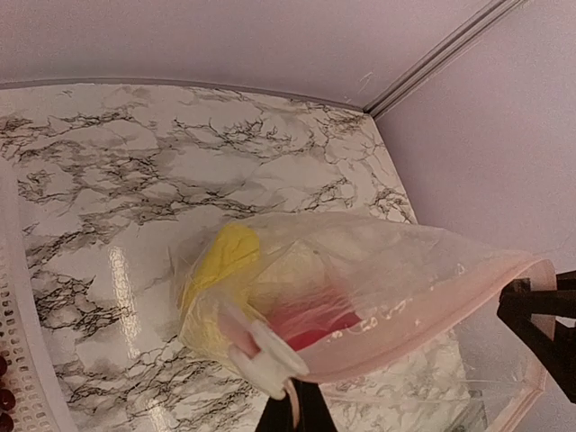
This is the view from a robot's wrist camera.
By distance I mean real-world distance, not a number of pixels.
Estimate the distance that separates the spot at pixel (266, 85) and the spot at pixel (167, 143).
about 24.3 centimeters
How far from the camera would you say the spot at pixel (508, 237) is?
about 48.7 centimeters
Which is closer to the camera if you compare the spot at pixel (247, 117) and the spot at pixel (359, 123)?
the spot at pixel (247, 117)
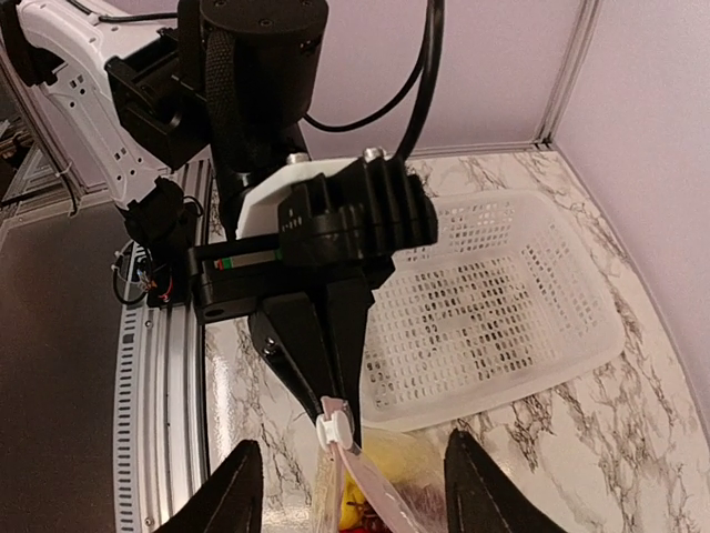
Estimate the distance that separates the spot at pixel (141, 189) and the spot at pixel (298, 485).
about 40.4 centimeters
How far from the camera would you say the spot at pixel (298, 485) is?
about 38.5 centimeters
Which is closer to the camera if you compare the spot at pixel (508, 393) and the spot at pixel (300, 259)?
the spot at pixel (300, 259)
